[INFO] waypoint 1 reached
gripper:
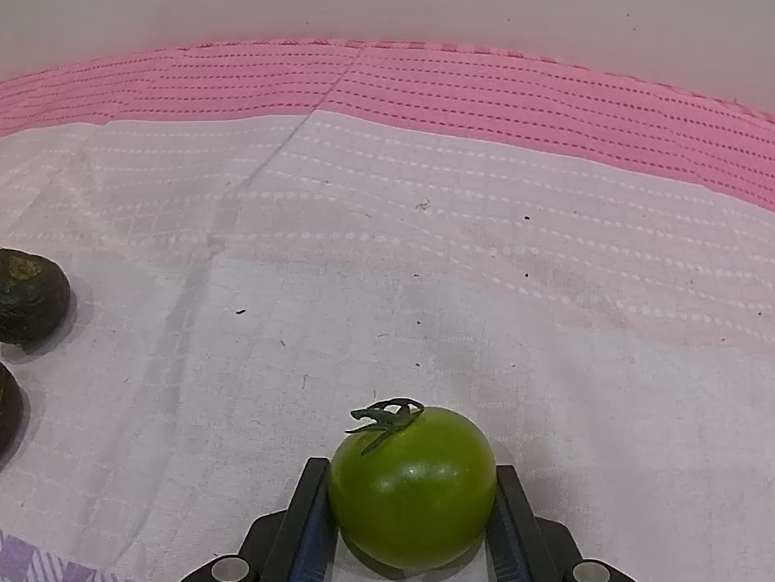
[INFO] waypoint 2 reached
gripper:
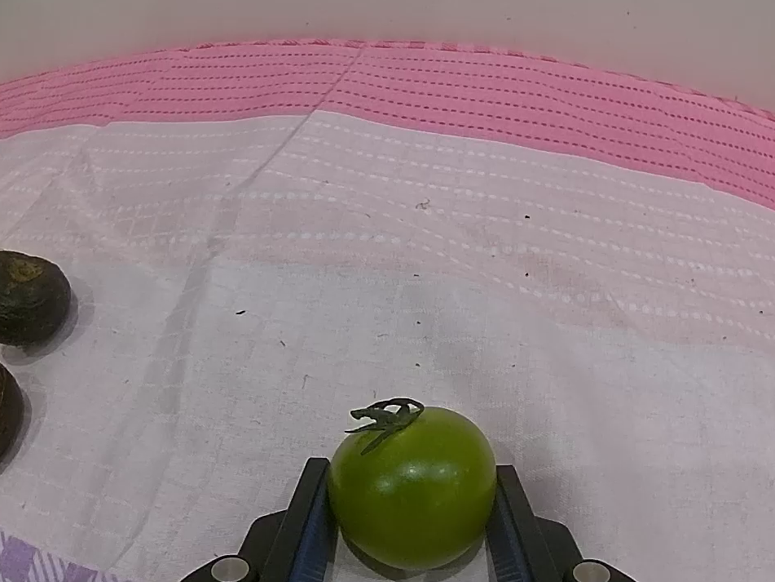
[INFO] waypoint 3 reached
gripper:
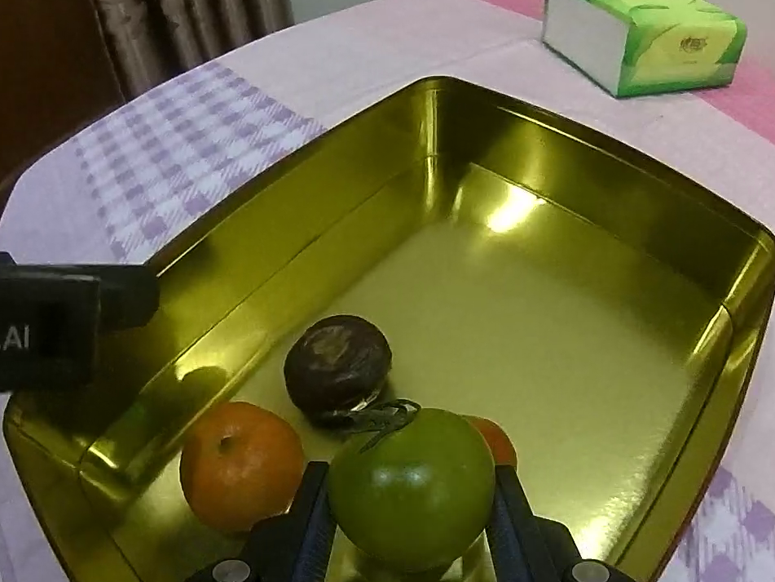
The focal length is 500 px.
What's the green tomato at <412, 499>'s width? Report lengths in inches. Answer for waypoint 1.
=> 1.4 inches.
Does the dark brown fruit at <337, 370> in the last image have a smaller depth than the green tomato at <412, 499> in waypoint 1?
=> No.
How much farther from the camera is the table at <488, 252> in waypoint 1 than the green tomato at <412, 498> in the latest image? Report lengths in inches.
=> 3.6 inches.
